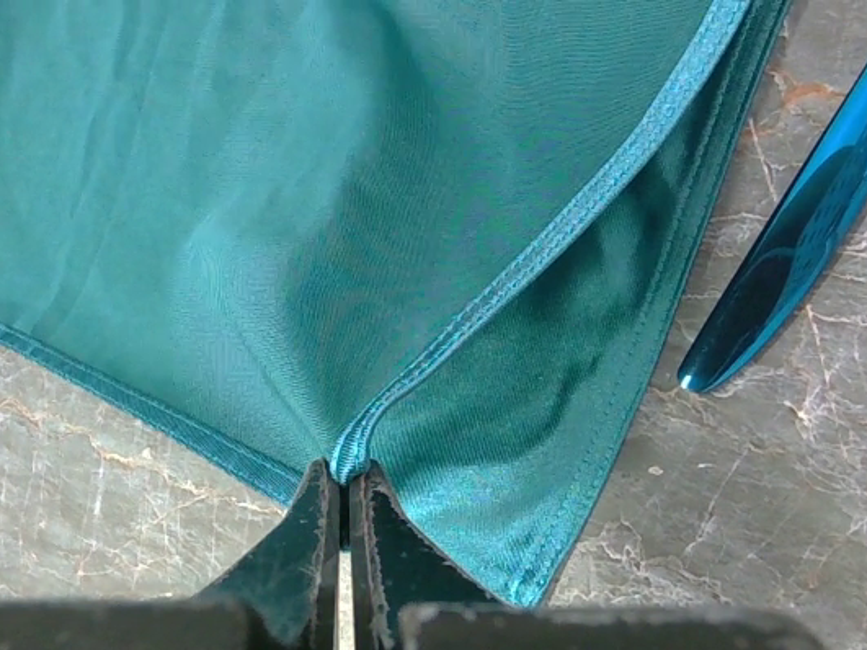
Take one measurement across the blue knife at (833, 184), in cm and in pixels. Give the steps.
Actual size ≈ 1.8 cm
Endpoints: (803, 163), (865, 206)
Apparent size = √((865 - 803)² + (206 - 163)²) = 75 px
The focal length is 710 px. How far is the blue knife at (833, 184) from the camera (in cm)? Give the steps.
Distance from the camera = focal length × actual size / apparent size = 710 × 1.8 / 75 = 17.0 cm
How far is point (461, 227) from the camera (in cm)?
22.0
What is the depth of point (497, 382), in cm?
20.5
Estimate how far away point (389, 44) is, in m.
0.234
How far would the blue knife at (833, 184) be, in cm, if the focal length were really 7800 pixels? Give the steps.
Distance from the camera = focal length × actual size / apparent size = 7800 × 1.8 / 75 = 187.2 cm
